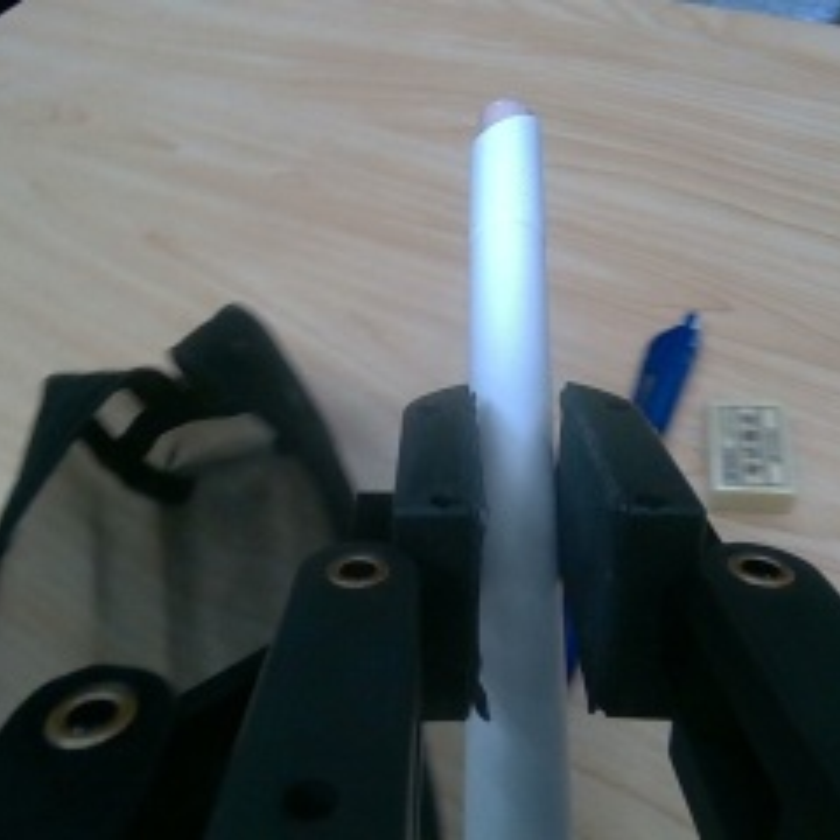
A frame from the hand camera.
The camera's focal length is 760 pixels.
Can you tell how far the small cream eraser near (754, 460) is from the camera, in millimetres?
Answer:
It's 217 mm away.
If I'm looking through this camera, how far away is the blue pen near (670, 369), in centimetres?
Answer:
24.4 cm.
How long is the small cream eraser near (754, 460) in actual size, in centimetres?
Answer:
around 3.2 cm
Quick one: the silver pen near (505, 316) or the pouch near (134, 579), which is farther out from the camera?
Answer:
The pouch, it's more distant.
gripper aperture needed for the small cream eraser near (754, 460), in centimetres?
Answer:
Best guess: 2.2 cm.
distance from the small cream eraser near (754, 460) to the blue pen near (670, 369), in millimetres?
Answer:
I'd say 42 mm.
